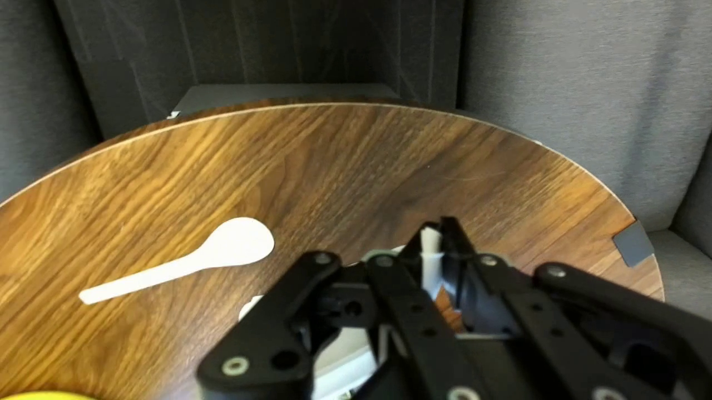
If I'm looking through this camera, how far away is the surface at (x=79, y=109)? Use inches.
The surface at (x=79, y=109) sits about 39.7in away.
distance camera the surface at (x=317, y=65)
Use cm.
About 118.6cm.
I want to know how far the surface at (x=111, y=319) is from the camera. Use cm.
About 31.0cm.
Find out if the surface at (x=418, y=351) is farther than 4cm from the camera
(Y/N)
Y.
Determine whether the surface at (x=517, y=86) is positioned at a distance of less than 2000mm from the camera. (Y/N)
Y.
